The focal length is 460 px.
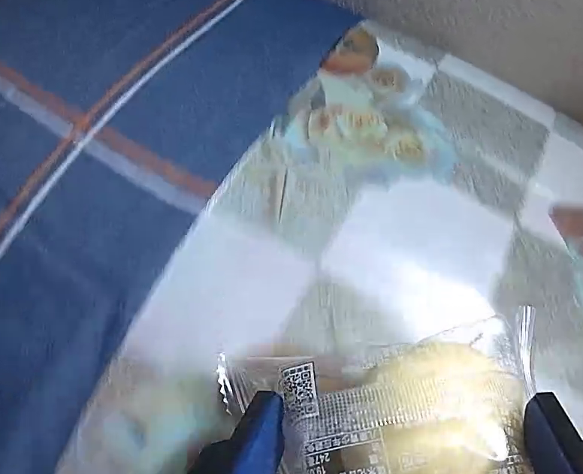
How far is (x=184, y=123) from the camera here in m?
0.20

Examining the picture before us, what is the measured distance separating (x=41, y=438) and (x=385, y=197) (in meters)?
0.17

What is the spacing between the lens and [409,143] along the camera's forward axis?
0.653 ft

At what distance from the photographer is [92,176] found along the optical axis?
0.622 ft

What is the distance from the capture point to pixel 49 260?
17.1 cm

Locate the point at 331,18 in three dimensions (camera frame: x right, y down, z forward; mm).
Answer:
(17, -122, 238)

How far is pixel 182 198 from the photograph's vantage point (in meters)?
0.18

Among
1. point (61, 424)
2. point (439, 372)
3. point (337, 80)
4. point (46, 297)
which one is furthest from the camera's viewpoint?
point (337, 80)

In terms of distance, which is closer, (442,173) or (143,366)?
(143,366)

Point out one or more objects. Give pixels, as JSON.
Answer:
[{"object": "clear-wrapped pastry", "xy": [442, 443]}]

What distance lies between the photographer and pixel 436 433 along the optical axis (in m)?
0.10

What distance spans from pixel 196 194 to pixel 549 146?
170 mm

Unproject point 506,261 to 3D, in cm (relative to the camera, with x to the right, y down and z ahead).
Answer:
(8.8, 0.9, 17.5)

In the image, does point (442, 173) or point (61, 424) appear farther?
point (442, 173)

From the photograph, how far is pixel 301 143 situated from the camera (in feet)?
0.65

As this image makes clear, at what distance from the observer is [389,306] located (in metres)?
0.17

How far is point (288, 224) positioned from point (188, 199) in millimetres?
42

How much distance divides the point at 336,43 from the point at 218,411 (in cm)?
18.4
